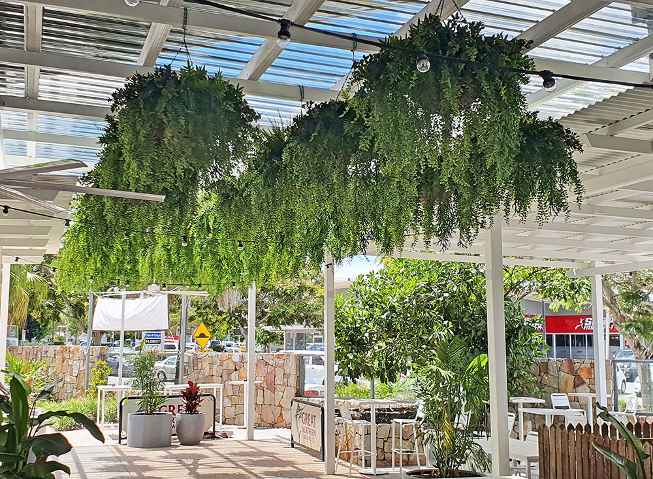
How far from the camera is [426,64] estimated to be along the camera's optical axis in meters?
2.95

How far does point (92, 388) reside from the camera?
1458 cm

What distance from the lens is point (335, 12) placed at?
380 cm

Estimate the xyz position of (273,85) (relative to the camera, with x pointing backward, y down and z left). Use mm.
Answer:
(-4863, -1070, 365)

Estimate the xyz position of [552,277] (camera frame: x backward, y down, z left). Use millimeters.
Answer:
(-13289, 718, -4292)

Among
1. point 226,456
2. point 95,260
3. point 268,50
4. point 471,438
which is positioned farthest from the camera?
point 226,456

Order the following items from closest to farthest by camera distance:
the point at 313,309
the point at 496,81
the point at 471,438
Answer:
the point at 496,81, the point at 471,438, the point at 313,309

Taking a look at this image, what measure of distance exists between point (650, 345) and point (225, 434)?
9.26 m

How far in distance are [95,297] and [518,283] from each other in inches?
484

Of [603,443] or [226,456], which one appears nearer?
[603,443]

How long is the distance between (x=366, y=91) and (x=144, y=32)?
58.8 inches

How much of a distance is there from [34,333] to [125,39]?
82.0ft

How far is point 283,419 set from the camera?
13.6 meters

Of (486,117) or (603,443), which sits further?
(603,443)

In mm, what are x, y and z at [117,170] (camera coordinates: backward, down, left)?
(-3975, -393, 1187)

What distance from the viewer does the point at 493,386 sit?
6.41 metres

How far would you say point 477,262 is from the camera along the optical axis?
33.2ft

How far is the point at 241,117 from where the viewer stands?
385 centimetres

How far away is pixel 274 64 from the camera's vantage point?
4.58 meters

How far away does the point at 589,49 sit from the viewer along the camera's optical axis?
422 centimetres

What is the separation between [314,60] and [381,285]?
800 cm

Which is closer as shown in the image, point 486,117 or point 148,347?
point 486,117

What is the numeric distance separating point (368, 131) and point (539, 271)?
1030 centimetres
